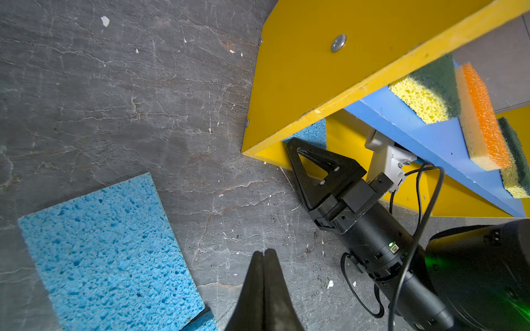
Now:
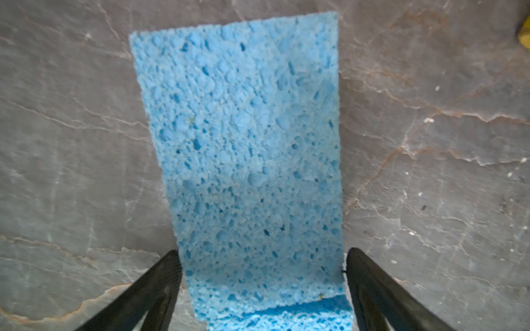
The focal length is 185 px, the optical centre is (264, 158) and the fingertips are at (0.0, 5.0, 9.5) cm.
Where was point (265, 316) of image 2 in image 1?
out of view
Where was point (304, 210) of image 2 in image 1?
[161, 269]
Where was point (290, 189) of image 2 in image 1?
[148, 260]
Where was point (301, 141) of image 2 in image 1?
[147, 232]
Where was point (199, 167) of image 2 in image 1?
[80, 276]
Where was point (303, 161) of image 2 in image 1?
[151, 242]
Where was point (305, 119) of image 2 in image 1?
[146, 221]
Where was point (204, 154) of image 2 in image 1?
[83, 265]
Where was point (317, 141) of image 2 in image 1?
[157, 229]
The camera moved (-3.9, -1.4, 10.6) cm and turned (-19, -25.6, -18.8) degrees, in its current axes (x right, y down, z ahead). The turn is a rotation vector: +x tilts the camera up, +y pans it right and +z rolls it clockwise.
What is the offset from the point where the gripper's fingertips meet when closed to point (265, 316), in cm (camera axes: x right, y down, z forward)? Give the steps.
Match in image 1: out of view, so can't triangulate
Depth ≈ 9.4 cm
Right of the camera ≈ 0.0 cm
Down from the camera ≈ 7.5 cm
Offset = (right, down, depth) - fingertips = (0.0, 7.5, 9.4) - (0.0, 5.0, 9.5) = (0.0, 2.5, -0.1) cm
Between the fingers? no
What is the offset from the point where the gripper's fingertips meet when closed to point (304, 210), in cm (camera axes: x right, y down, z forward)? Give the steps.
Match in image 1: (161, 269)
Lens distortion: small
Without the rotation = (161, 269) rotated by (19, 25.6, 18.8) degrees = (243, 171)
Disparity in x = 243 - 304 = -61 px
Pixels from centre = 243 - 264 = -21 px
Depth = (focal length * move right - pixels from centre * move ahead) / disparity = (185 * (-3.9) - (-21) * 10.6) / (-61) = (-721.5 - (-222.6)) / (-61) = -498.9 / (-61) = 8.2 cm
Right of the camera = (x - centre x) * depth / focal length = (304 - 264) * 8.2 / 185 = 1.8 cm
Down from the camera = (y - centre y) * depth / focal length = (210 - 158) * 8.2 / 185 = 2.3 cm
Offset = (right, down, depth) - fingertips = (1.8, 2.3, 8.2) - (0.0, 5.0, 9.5) = (1.8, -2.7, -1.3) cm
Between the fingers? no
